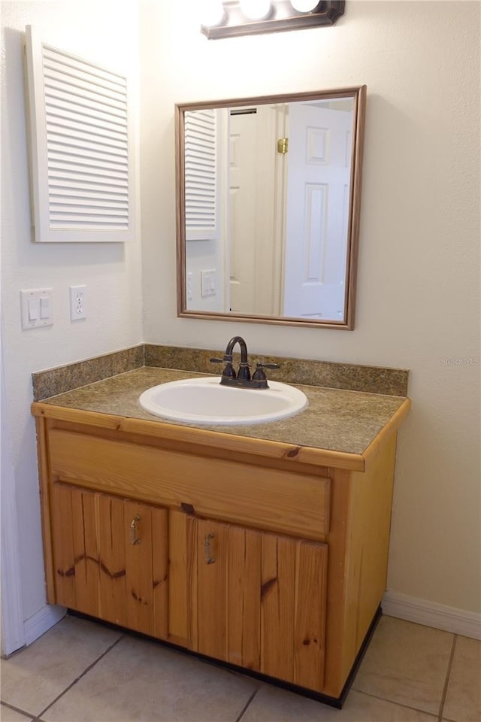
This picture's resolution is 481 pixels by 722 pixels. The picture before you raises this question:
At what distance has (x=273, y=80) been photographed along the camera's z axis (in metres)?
1.89

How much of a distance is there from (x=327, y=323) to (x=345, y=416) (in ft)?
1.23

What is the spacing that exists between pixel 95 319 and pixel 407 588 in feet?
4.47

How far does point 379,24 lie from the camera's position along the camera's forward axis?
5.70 ft

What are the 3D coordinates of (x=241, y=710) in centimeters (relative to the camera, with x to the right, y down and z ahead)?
(0, 93, 162)

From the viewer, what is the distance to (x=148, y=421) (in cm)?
162

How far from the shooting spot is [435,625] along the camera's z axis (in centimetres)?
196

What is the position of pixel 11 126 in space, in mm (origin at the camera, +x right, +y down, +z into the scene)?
(-614, -628, 1629)

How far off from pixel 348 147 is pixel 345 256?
32 cm

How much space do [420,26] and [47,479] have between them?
5.55ft

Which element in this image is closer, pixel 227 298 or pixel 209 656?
pixel 209 656

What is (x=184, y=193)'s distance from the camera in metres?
2.09

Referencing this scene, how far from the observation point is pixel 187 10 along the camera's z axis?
198 cm

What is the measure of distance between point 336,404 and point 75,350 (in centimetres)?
84

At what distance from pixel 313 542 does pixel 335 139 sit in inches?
45.8

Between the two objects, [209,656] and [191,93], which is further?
[191,93]

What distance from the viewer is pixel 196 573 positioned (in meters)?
1.66

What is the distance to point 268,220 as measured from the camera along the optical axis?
77.6 inches

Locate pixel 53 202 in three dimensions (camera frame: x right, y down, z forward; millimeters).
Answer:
(-536, -454, 1741)

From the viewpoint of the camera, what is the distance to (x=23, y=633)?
1.83 metres

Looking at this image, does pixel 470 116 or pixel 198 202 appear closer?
pixel 470 116
